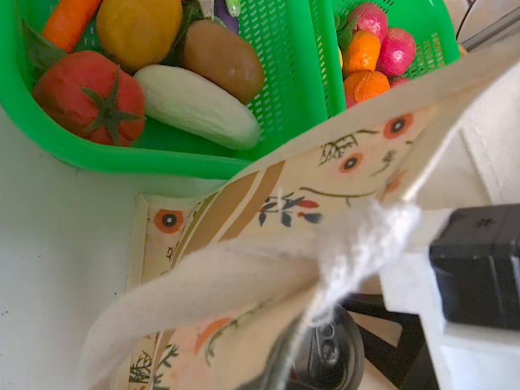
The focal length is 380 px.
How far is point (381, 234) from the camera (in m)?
0.069
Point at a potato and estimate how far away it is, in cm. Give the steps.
Position in the image: (220, 57)
Edges: (186, 36), (263, 83)
Size in pixels = √((263 - 186)² + (83 - 36)²) = 90 px
True size ≈ 8.2 cm
Depth = focal length · true size / size in pixels = 380 · 8.2 / 90 = 34.6 cm
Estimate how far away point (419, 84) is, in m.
0.132
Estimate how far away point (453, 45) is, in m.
0.527
